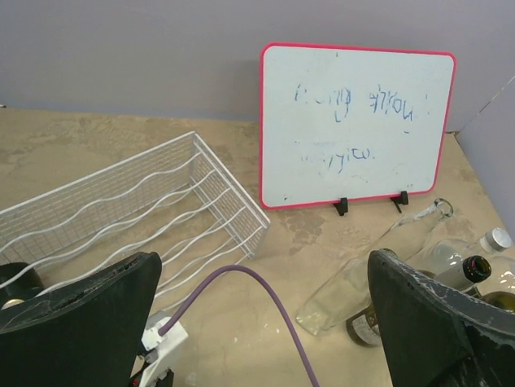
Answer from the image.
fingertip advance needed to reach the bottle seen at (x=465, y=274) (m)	0.12
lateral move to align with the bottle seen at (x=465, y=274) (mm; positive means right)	+216
